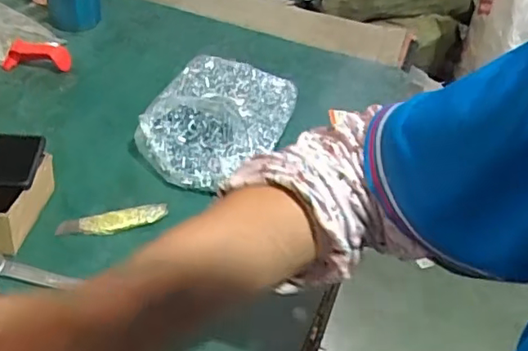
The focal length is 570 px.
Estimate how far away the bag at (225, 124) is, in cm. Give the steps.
Edge pixels: (270, 73), (167, 183)
Actual size ≈ 18.8 cm
Apparent size = √((270 - 167)² + (183 - 73)²) = 151 px
Distance = focal length × actual size / apparent size = 570 × 18.8 / 151 = 71.0 cm
